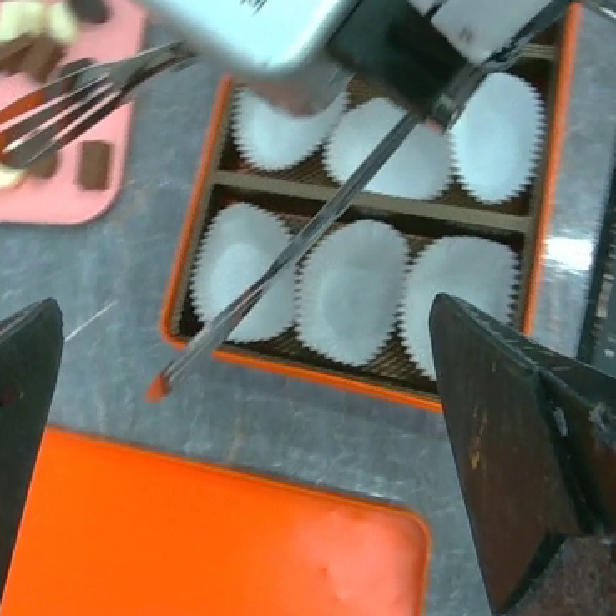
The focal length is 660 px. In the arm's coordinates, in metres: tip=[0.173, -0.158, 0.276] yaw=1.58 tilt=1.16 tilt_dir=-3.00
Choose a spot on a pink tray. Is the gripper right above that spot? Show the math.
Pink tray: pixel (54, 201)
Spot straight below the gripper: (367, 370)
Gap right in the picture ≈ -0.228 m
Gap up in the picture ≈ 0.127 m
Picture right, in the arm's axes = (cos(yaw), sin(yaw)) = (cos(1.58), sin(1.58)) = (-0.009, 1.000)
Picture up, in the arm's axes = (-sin(yaw), cos(yaw)) = (-1.000, -0.009)
Move = gap right × picture right + gap up × picture up = -0.228 × (-0.009, 1.000) + 0.127 × (-1.000, -0.009) = (-0.125, -0.229) m
New position = tip + move = (0.173, -0.158) + (-0.125, -0.229) = (0.048, -0.387) m
Distance to move = √((-0.125)² + (-0.229)²) = 0.261 m
Lined up (within 0.02 m)? 0.261 ≥ 0.02, so no
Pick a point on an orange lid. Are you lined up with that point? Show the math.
Orange lid: pixel (136, 538)
Spot straight below the gripper: (367, 370)
Gap right in the picture ≈ -0.154 m
Gap up in the picture ≈ -0.102 m
Picture right, in the arm's axes = (cos(yaw), sin(yaw)) = (cos(1.58), sin(1.58)) = (-0.009, 1.000)
Picture up, in the arm's axes = (-sin(yaw), cos(yaw)) = (-1.000, -0.009)
Move = gap right × picture right + gap up × picture up = -0.154 × (-0.009, 1.000) + (-0.102) × (-1.000, -0.009) = (0.103, -0.153) m
New position = tip + move = (0.173, -0.158) + (0.103, -0.153) = (0.276, -0.311) m
Distance to move = √(0.103² + (-0.153)²) = 0.184 m
Lined up (within 0.02 m)? 0.184 ≥ 0.02, so no
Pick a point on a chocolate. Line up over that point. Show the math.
Chocolate: pixel (84, 0)
Spot straight below the gripper: (367, 370)
Gap right in the picture ≈ -0.205 m
Gap up in the picture ≈ 0.284 m
Picture right, in the arm's axes = (cos(yaw), sin(yaw)) = (cos(1.58), sin(1.58)) = (-0.009, 1.000)
Picture up, in the arm's axes = (-sin(yaw), cos(yaw)) = (-1.000, -0.009)
Move = gap right × picture right + gap up × picture up = -0.205 × (-0.009, 1.000) + 0.284 × (-1.000, -0.009) = (-0.282, -0.208) m
New position = tip + move = (0.173, -0.158) + (-0.282, -0.208) = (-0.109, -0.366) m
Distance to move = √((-0.282)² + (-0.208)²) = 0.350 m
Lined up to begin with (within 0.02 m)? 0.350 ≥ 0.02, so no
